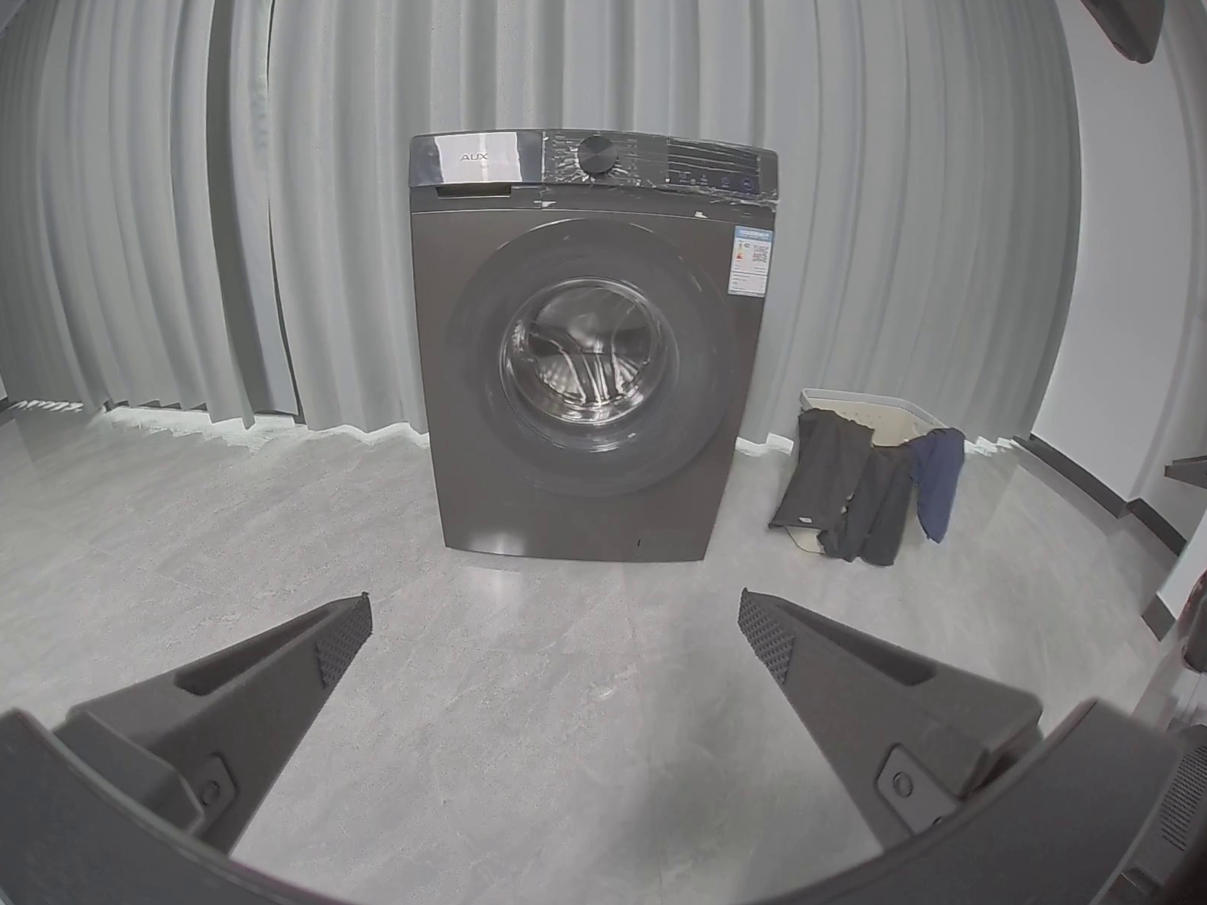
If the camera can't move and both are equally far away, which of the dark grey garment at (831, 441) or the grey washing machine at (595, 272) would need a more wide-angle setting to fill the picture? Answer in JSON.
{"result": "the grey washing machine"}
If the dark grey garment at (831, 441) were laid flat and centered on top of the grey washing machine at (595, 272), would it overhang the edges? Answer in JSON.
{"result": "no"}
